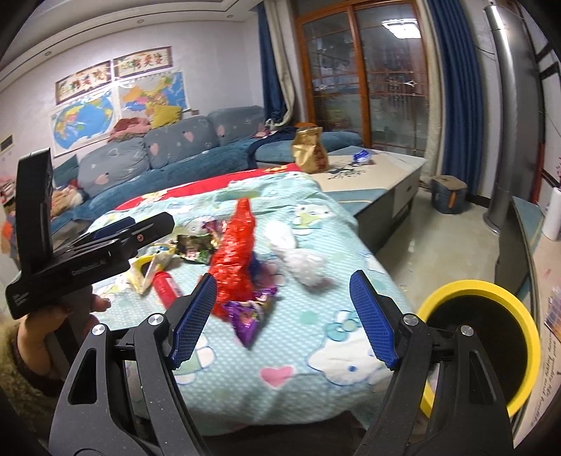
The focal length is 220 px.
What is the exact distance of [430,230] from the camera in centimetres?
121.4

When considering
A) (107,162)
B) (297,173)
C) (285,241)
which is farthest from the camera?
(107,162)

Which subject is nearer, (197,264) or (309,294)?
(309,294)

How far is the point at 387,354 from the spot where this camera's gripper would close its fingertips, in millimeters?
78

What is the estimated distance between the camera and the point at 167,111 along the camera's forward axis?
2356mm

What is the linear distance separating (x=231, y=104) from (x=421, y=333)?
359.9cm

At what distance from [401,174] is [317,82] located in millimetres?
2134

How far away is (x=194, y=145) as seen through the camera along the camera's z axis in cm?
247.8

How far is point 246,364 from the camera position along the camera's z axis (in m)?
0.177

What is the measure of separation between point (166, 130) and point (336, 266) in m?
2.776

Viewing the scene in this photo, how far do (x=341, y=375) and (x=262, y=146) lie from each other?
2.197 m

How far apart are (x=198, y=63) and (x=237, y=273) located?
346.9 centimetres

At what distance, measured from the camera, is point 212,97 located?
2756 mm

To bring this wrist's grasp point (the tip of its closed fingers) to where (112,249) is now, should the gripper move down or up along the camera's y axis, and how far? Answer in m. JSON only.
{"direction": "up", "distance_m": 0.021}

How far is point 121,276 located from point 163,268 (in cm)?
9.6

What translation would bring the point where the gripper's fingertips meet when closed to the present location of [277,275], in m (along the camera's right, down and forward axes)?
(-0.005, 0.034, 0.157)

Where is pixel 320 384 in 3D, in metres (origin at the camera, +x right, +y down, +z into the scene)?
(0.038, 0.150, 0.158)

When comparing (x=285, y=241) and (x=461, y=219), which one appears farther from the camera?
(x=461, y=219)

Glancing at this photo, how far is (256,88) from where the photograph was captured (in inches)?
119.03

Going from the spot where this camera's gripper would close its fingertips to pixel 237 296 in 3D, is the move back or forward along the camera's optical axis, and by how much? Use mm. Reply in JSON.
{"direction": "forward", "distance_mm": 97}

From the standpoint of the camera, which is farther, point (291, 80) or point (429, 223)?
point (291, 80)

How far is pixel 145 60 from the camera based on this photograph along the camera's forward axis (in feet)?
6.136

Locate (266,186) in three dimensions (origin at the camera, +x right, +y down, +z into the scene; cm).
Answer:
(-3.6, -9.8, 56.6)

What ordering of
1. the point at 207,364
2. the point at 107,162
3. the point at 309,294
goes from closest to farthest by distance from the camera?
the point at 207,364 < the point at 309,294 < the point at 107,162

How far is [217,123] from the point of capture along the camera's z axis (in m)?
2.654

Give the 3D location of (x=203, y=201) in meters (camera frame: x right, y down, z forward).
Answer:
(-0.200, -0.055, 0.534)

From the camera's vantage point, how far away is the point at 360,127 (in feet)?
7.512
